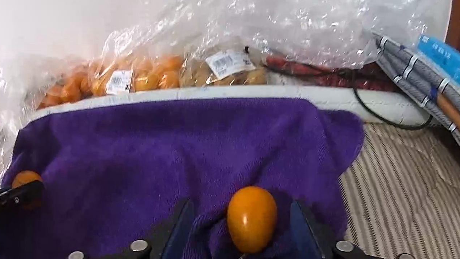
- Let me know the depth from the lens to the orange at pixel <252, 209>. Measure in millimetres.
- 125 millimetres.
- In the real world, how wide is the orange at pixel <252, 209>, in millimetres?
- 30 millimetres.
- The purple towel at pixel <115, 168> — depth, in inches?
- 7.5 inches.
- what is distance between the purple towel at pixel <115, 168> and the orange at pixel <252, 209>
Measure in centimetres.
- 14.3 centimetres.
